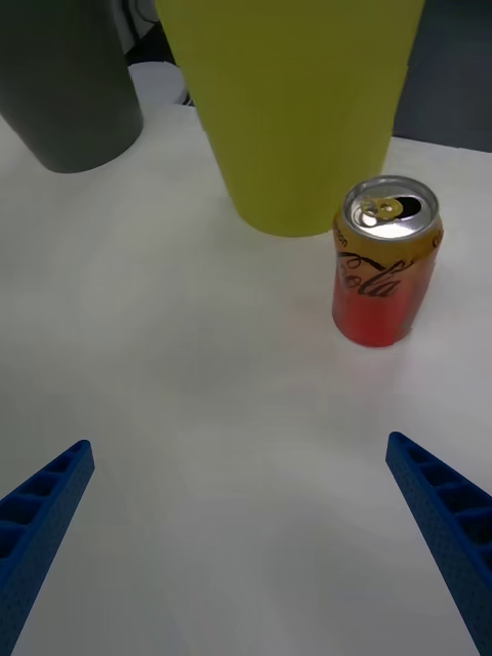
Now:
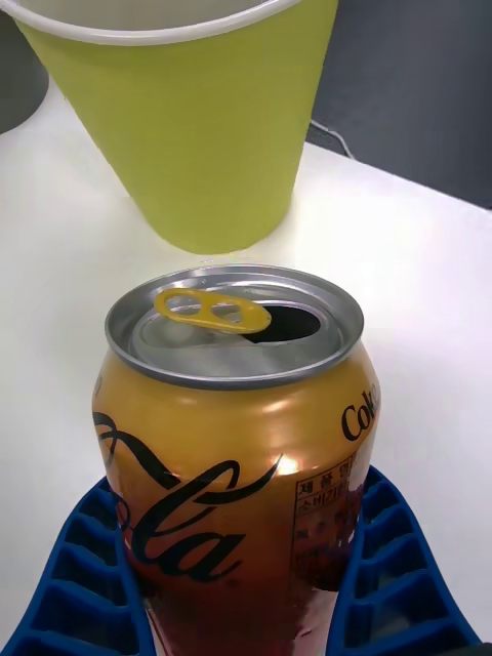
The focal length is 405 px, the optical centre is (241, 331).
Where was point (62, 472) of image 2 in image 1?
[163, 442]
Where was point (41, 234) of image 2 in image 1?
[138, 234]
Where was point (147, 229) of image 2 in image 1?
[238, 220]
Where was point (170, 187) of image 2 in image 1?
[276, 144]
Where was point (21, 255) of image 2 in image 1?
[119, 252]
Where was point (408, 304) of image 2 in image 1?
out of view
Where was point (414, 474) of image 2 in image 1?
out of view
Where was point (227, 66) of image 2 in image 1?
out of view
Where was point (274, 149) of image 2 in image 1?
[379, 92]
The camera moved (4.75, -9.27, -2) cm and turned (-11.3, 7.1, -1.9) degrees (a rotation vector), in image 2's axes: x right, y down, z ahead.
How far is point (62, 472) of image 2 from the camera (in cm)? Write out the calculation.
In image 1: (163, 442)
Lens distortion: small
Without the rotation = (163, 442) rotated by (11.3, -7.1, 1.9) degrees = (110, 358)
Parallax in y = 358 - 472 = -114 px
Pixels from centre = 358 - 331 = 27 px
Depth = (focal length × move down - pixels from centre × move ahead) / parallax = (405 × (-9.27) - 27 × (-2)) / (-114) = (-3754.35 - (-54)) / (-114) = -3700.35 / (-114) = 32.5 cm
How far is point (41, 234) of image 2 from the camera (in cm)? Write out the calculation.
In image 1: (138, 234)
Lens distortion: small
Without the rotation = (138, 234) rotated by (11.3, -7.1, 1.9) degrees = (78, 133)
Parallax in y = 133 - 234 = -101 px
Pixels from centre = 133 - 331 = -198 px
Depth = (focal length × move down - pixels from centre × move ahead) / parallax = (405 × (-9.27) - (-198) × (-2)) / (-101) = (-3754.35 - 396) / (-101) = -4150.35 / (-101) = 41.1 cm
